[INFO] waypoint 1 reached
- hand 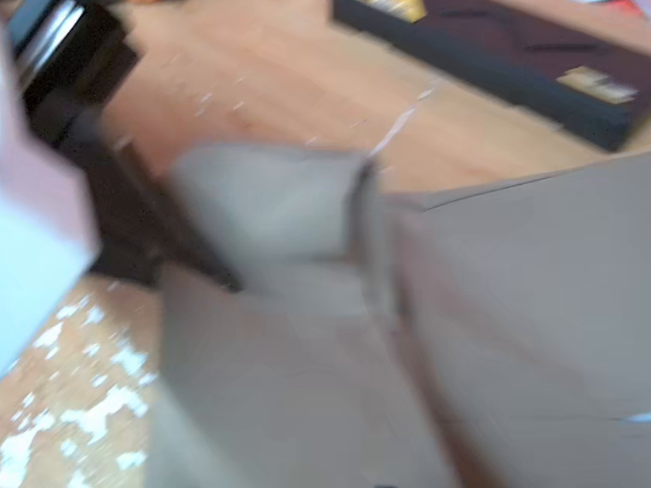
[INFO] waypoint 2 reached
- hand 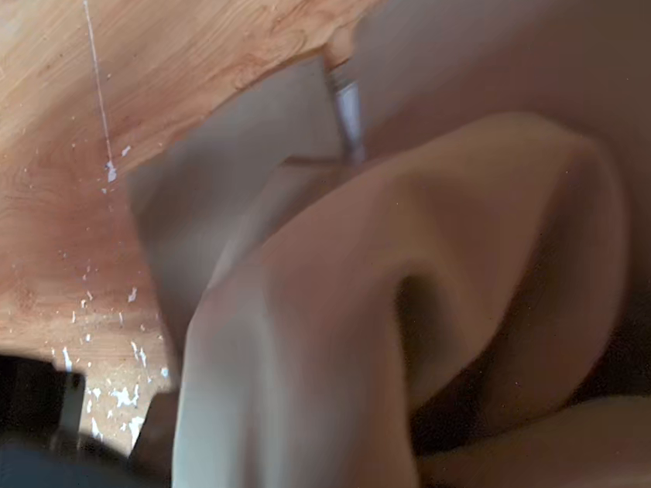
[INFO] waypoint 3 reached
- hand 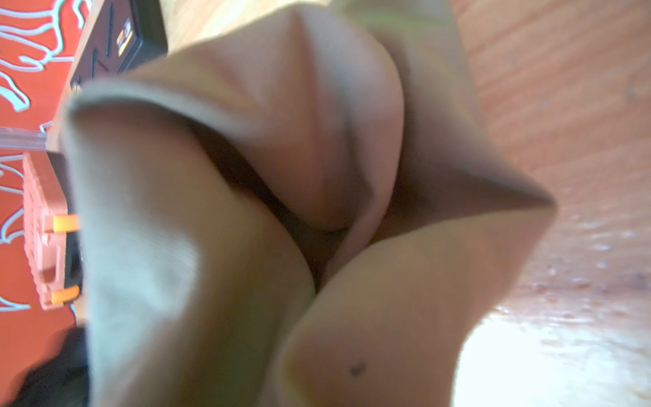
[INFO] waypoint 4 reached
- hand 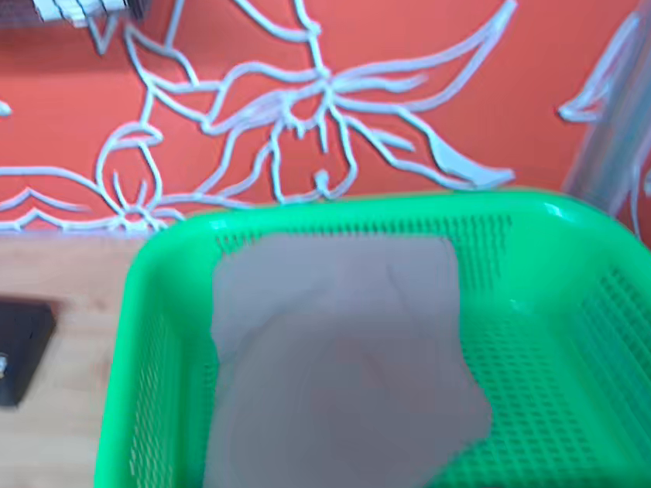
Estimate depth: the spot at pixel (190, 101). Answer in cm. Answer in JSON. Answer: {"estimate_cm": 50.7}
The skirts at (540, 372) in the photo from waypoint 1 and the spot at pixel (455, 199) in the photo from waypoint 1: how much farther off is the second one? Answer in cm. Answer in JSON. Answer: {"estimate_cm": 7.2}
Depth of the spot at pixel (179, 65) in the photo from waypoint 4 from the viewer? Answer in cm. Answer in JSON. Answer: {"estimate_cm": 48.2}
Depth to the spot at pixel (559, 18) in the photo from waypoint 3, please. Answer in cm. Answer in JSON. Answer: {"estimate_cm": 8.8}
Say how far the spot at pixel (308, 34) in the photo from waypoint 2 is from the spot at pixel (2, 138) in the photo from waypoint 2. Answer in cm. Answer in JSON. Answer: {"estimate_cm": 36.7}
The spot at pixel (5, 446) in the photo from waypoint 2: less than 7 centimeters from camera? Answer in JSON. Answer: {"estimate": false}
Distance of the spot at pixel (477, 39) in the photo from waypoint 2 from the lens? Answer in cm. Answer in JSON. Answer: {"estimate_cm": 18.0}
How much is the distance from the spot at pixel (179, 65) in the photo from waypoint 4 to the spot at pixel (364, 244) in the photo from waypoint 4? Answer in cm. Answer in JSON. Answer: {"estimate_cm": 23.9}
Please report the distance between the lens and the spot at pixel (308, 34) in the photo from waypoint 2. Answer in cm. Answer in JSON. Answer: {"estimate_cm": 22.7}
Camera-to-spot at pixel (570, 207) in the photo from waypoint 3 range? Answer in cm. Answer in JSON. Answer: {"estimate_cm": 9.0}
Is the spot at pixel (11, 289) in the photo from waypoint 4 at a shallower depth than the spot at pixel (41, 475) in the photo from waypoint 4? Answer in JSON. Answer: {"estimate": false}
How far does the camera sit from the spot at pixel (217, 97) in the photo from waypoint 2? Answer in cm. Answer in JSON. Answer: {"estimate_cm": 26.2}
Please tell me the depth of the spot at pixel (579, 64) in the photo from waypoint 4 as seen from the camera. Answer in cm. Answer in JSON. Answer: {"estimate_cm": 51.7}
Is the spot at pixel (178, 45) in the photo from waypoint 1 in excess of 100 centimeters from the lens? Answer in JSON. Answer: {"estimate": false}
